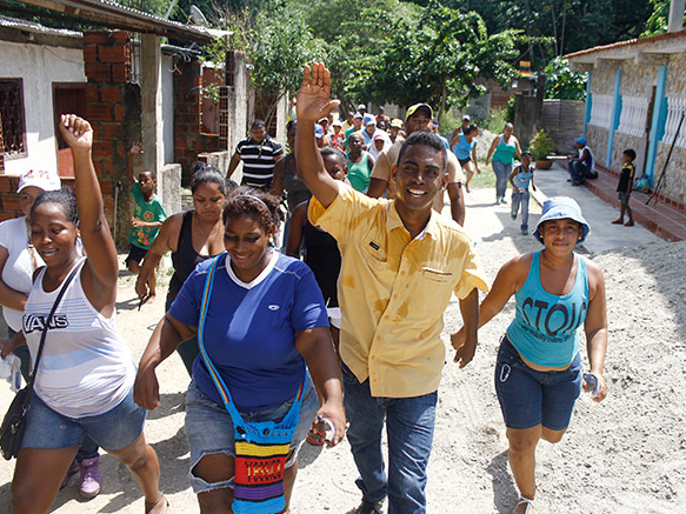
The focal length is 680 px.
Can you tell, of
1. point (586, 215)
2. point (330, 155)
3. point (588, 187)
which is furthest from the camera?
point (588, 187)

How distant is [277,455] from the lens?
271cm

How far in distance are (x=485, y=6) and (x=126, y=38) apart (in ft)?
93.0

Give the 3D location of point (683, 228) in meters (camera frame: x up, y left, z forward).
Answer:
(0.40, -4.79, 9.69)

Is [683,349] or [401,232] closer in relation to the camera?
[401,232]

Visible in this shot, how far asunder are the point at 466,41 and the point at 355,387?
1995 centimetres

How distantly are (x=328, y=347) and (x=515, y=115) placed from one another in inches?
779

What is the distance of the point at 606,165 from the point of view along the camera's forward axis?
16.7m

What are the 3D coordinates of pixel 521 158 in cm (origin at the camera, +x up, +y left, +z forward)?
(157, -284, 1090)

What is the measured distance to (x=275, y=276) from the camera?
282 cm

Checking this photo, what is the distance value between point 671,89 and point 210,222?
11.0 meters

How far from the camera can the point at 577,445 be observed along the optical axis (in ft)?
14.6

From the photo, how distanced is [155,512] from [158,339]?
43.9 inches

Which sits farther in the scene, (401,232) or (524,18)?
(524,18)

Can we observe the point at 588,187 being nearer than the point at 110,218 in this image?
No

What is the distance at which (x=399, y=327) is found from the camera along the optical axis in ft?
9.84

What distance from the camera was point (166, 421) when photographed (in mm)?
4613

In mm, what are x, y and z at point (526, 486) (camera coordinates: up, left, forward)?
(-1228, -982, 3655)

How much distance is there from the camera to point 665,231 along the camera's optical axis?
380 inches

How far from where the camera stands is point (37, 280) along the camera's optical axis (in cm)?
298

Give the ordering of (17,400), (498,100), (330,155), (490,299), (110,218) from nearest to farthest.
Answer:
1. (17,400)
2. (490,299)
3. (330,155)
4. (110,218)
5. (498,100)

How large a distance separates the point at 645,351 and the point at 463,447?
68.6 inches

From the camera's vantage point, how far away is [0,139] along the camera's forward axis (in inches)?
345
